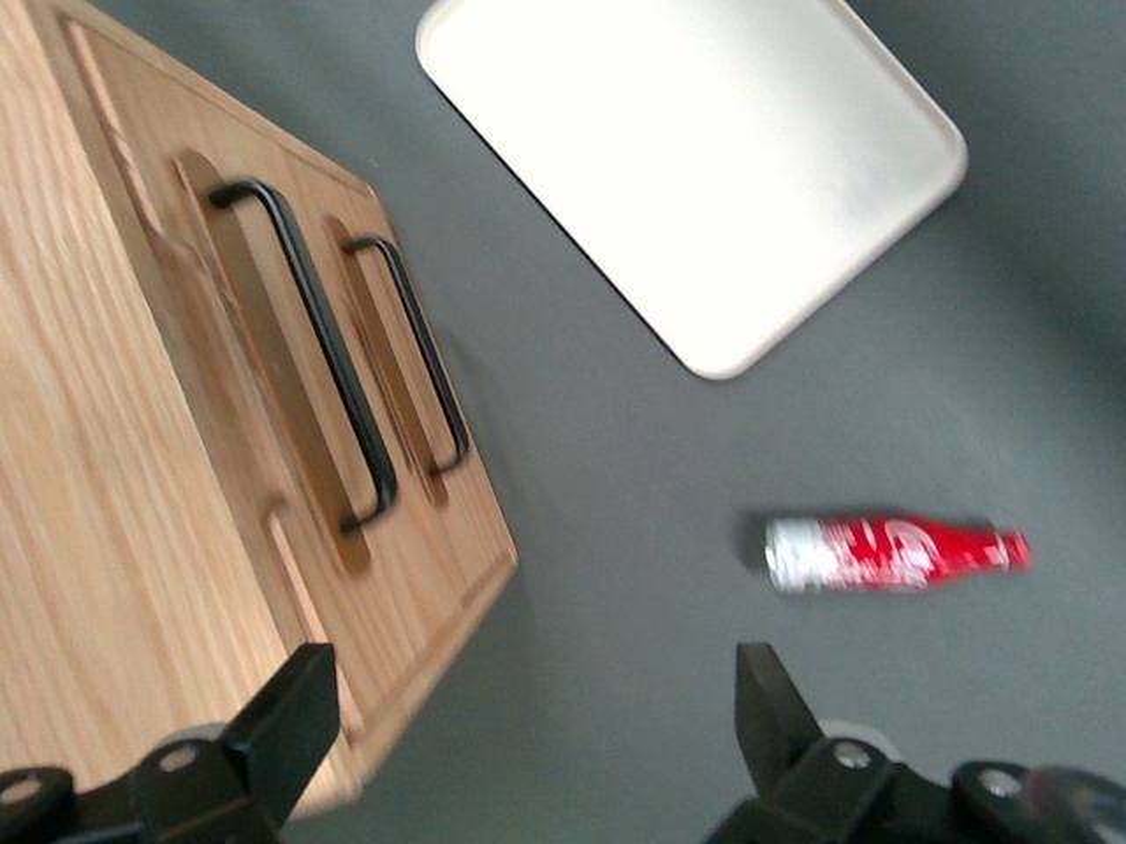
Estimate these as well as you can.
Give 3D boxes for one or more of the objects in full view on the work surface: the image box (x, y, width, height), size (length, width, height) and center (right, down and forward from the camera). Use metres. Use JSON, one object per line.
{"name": "red bottle", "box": [765, 515, 266, 78], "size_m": [0.193, 0.052, 0.050], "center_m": [0.256, 0.099, 0.523]}

